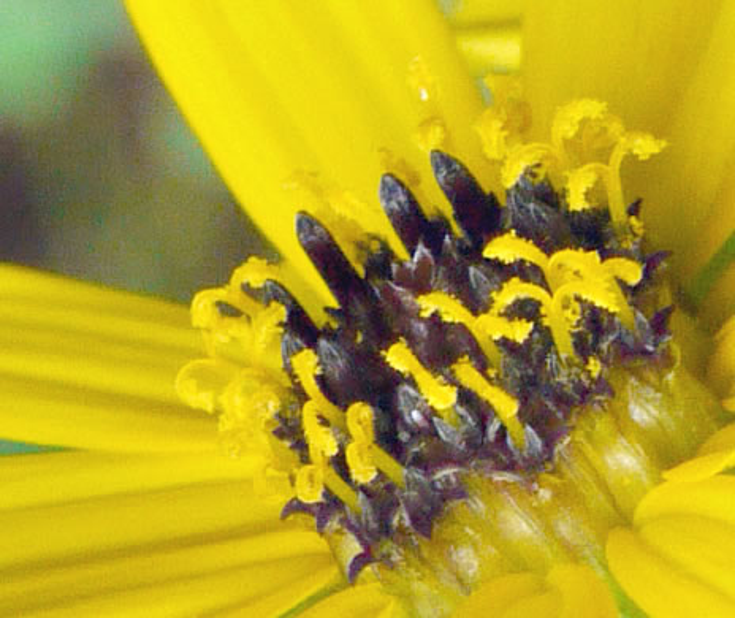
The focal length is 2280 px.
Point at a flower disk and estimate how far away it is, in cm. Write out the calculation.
Position in the image: (431, 355)
Endpoints: (232, 441), (659, 255)
Apparent size = sqrt((659 - 232)^2 + (441 - 255)^2) = 466 px
Actual size ≈ 1.1 cm
Depth = focal length * actual size / apparent size = 2280 * 1.1 / 466 = 5.4 cm
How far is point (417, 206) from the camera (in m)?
0.06
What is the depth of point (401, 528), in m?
0.05
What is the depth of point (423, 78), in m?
0.06
